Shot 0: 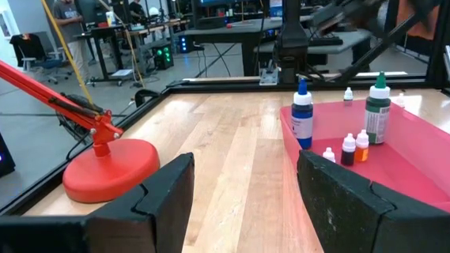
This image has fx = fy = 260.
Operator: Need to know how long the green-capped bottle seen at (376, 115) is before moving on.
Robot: roughly 11.6 centimetres
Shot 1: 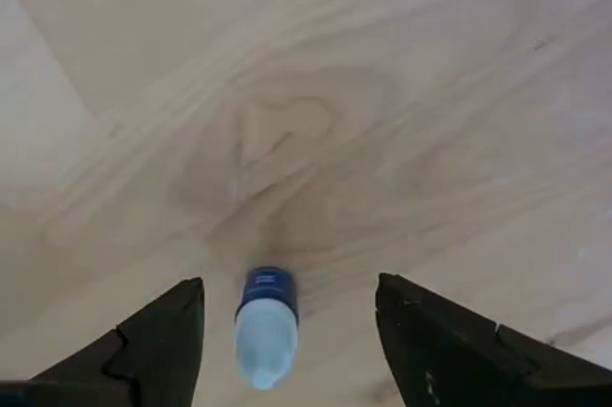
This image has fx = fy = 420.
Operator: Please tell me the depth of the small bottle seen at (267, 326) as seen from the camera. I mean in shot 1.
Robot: roughly 11.7 centimetres
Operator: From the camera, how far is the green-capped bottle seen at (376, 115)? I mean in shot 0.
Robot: roughly 39.5 centimetres
